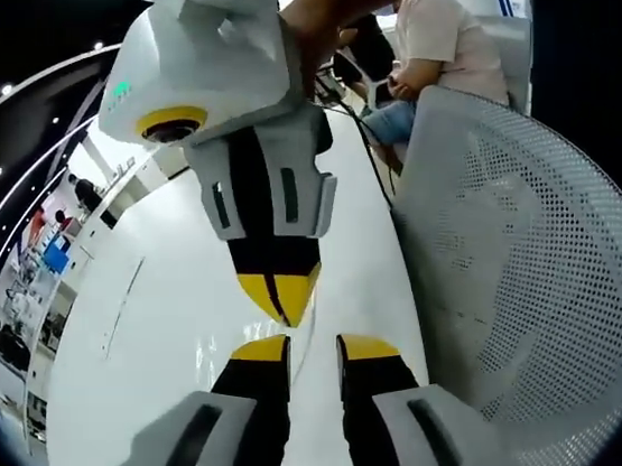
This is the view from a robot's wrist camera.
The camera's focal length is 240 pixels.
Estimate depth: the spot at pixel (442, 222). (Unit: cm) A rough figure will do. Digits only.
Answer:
20
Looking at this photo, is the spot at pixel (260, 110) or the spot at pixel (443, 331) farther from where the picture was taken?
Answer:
spot at pixel (443, 331)
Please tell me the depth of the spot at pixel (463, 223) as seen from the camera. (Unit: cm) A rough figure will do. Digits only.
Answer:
17
